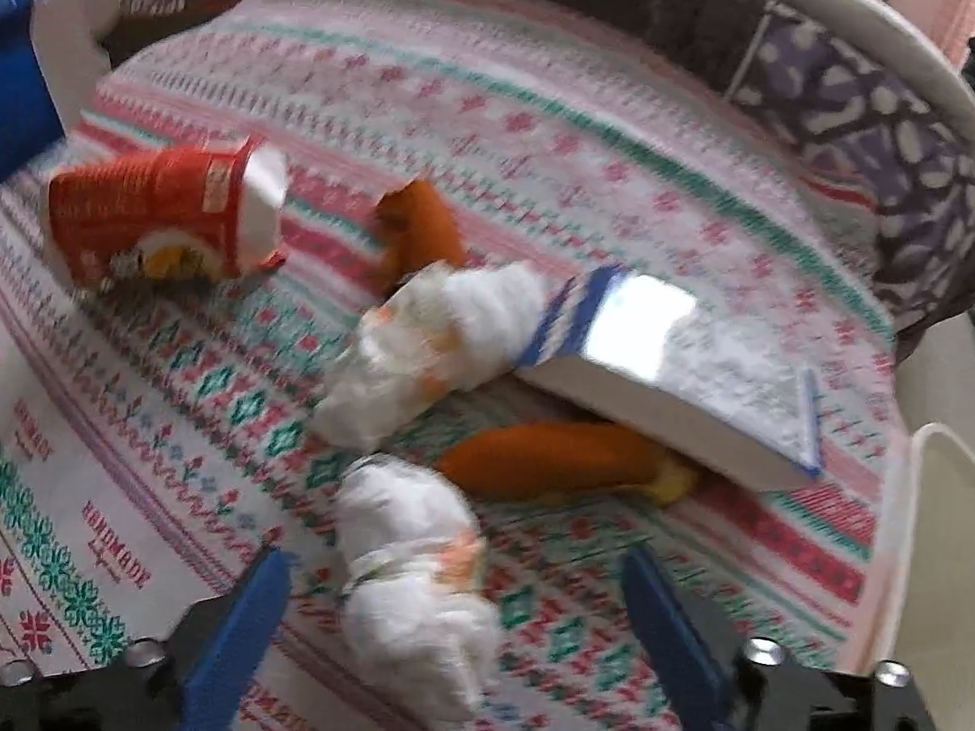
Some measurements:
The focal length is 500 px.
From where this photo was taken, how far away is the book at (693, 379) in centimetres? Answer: Approx. 14.0 centimetres.
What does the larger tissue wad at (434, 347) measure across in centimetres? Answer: Approx. 3.5 centimetres.
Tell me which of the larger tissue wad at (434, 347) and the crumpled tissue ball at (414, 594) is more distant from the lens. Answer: The larger tissue wad.
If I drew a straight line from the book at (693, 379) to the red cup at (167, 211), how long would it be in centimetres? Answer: Approx. 18.4 centimetres.
